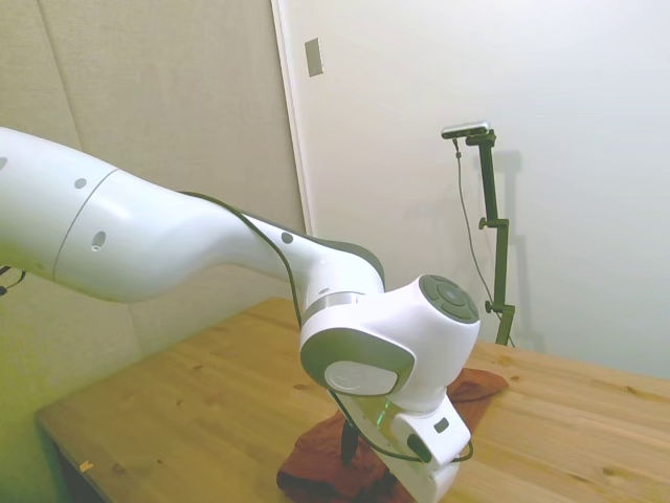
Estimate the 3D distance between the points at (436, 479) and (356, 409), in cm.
12.8
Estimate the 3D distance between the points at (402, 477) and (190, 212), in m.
0.388
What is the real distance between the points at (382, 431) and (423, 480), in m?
0.068
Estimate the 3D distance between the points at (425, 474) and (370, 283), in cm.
22.4
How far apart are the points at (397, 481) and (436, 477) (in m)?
0.090
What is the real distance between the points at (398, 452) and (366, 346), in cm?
19.2
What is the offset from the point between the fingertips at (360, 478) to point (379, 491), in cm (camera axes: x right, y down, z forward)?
2.2, -0.7, -4.6
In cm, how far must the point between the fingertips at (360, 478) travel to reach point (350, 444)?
6.1
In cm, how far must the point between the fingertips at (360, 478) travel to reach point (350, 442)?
6.4
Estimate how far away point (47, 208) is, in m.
0.299
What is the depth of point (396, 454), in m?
0.487
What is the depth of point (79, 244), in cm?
30.3
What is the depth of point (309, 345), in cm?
38.6
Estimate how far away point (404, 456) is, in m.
0.477
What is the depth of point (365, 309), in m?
0.389
